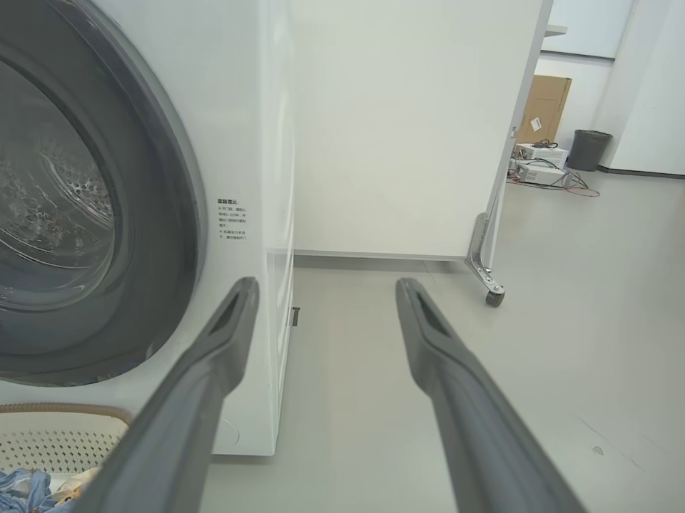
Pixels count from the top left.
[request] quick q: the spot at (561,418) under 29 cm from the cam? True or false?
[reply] false
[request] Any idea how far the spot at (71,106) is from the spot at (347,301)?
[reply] The spot at (71,106) and the spot at (347,301) are 79.2 cm apart.
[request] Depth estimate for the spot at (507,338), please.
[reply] In this image, the depth of the spot at (507,338) is roughly 89.2 cm.
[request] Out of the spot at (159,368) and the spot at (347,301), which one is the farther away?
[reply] Of the pair the spot at (159,368) and the spot at (347,301), the one farther out is the spot at (347,301).
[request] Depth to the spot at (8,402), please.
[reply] Looking through the camera, the spot at (8,402) is about 44.4 cm away.
